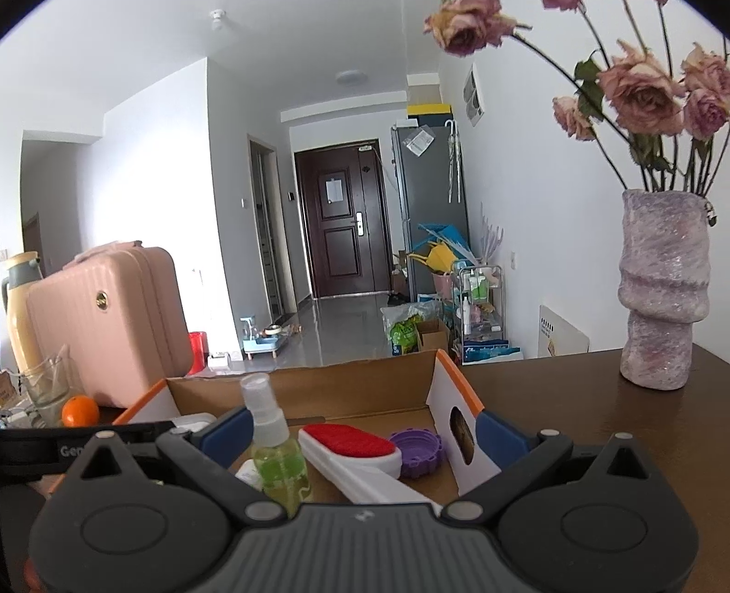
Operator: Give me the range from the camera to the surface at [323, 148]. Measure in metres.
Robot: Around 4.538 metres
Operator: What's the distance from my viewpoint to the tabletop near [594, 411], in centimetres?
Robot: Around 30.5 centimetres
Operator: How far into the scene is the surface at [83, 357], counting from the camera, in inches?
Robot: Around 15.6 inches
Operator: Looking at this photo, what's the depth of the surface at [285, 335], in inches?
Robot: Around 125.2 inches
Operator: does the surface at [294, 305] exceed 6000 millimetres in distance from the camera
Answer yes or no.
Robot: No
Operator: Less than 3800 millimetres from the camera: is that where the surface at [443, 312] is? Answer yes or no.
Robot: Yes
